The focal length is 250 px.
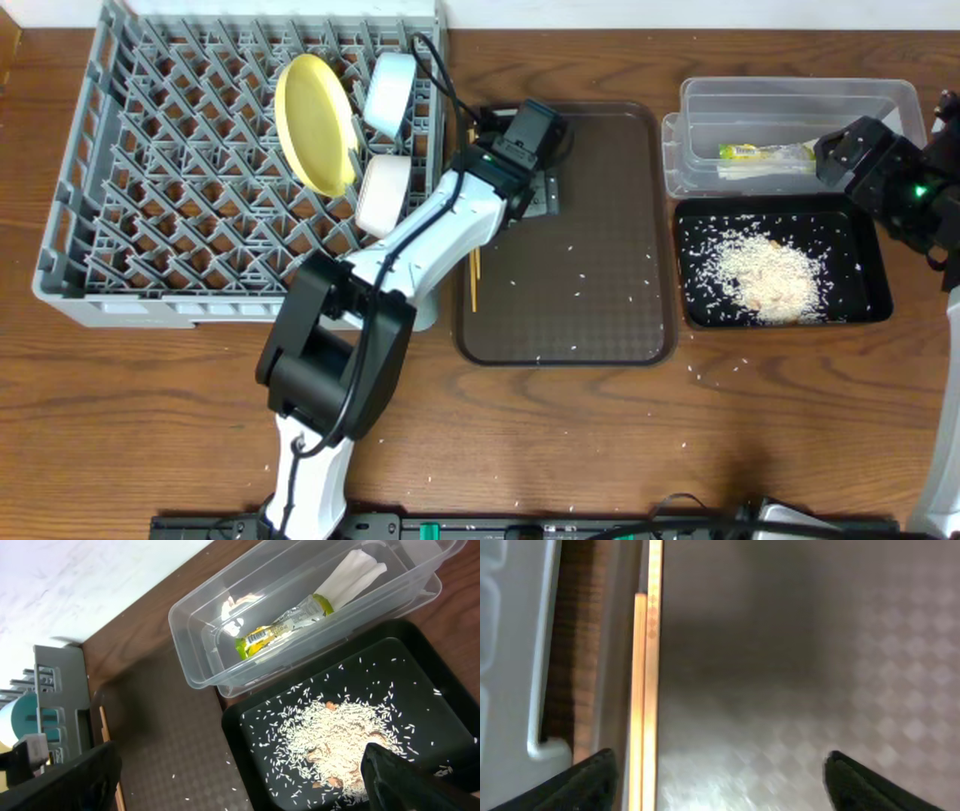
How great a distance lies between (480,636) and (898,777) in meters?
0.226

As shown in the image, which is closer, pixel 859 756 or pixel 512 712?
pixel 512 712

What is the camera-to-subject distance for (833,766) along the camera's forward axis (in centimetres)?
8.9

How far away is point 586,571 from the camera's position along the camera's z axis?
152 millimetres

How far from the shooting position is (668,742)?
5.89 inches

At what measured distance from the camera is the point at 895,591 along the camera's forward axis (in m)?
0.158

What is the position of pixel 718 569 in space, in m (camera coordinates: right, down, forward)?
(-0.001, -0.067, 0.155)

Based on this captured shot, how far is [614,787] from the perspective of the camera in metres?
0.095

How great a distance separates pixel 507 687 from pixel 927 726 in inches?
9.02

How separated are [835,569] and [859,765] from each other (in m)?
0.129

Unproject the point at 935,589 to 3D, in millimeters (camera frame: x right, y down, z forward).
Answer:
(142, -56, 159)

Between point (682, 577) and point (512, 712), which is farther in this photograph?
point (682, 577)

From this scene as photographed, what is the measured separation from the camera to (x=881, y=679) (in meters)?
0.155

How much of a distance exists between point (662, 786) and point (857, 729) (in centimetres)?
12.6

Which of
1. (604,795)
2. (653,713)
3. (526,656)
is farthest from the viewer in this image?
(653,713)

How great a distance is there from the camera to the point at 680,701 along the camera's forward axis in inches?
5.94

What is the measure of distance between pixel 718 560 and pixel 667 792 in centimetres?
14.7

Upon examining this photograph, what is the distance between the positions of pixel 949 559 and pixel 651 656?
20.5cm

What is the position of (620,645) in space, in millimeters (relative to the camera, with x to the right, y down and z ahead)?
(-61, -19, 151)

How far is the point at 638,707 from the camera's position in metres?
0.148

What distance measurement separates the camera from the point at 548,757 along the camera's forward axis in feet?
0.416

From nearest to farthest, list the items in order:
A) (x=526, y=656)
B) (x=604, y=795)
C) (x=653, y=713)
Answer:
(x=604, y=795) → (x=526, y=656) → (x=653, y=713)

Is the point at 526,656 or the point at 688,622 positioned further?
the point at 688,622
